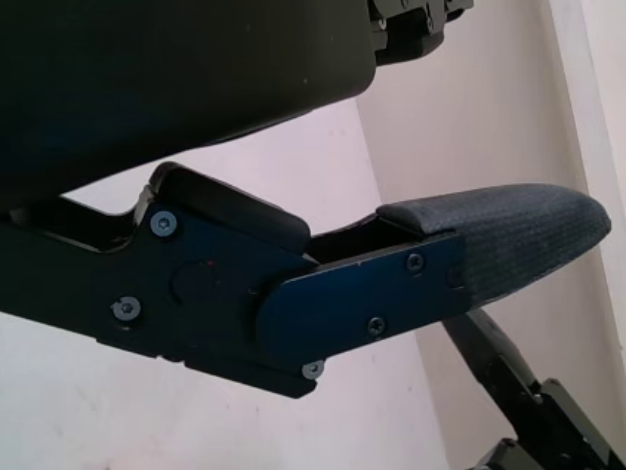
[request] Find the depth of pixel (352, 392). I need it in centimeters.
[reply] Maybe 46.7 centimeters.
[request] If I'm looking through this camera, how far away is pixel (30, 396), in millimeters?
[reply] Around 199 millimeters.
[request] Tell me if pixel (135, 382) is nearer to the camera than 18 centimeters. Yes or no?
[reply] No.
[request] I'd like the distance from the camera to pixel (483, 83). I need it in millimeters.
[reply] About 560 millimeters.
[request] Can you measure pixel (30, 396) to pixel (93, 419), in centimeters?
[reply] ~3.1 centimeters
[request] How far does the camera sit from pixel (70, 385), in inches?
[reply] 8.5 inches.
